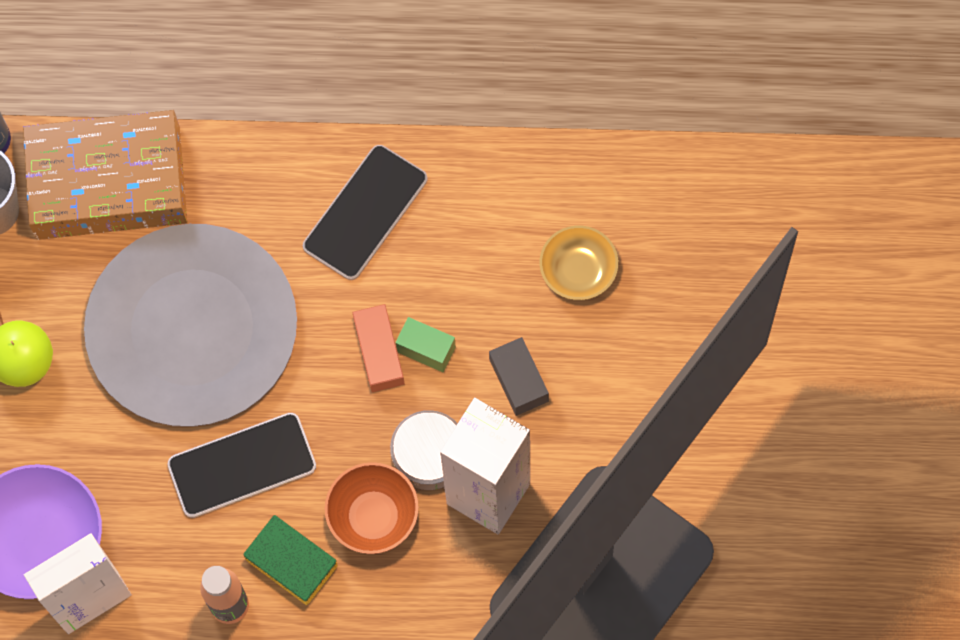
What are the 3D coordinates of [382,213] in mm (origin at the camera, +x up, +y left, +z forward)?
(123, 113, 2988)

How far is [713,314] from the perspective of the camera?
2950mm

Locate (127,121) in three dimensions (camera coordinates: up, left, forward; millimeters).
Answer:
(229, 406, 2983)

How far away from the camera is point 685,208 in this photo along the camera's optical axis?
2.991 meters

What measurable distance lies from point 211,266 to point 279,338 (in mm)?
121

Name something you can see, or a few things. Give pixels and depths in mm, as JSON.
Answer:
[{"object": "bowl", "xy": [371, 507], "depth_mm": 2884}, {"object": "phone", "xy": [365, 212], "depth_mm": 2989}]

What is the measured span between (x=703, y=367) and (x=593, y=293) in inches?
19.49

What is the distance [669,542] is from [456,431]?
319 millimetres

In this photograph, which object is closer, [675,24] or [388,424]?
[388,424]

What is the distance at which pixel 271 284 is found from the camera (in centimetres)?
295.8

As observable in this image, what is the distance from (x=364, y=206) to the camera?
2992mm

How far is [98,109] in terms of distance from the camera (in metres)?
3.952

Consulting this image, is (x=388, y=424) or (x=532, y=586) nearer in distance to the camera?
(x=532, y=586)

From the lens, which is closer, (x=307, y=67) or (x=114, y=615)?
(x=114, y=615)

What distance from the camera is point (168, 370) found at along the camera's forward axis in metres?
2.939

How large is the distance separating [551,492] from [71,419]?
0.549 meters

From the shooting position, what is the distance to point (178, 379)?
2.935m

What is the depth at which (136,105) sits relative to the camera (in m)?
3.952
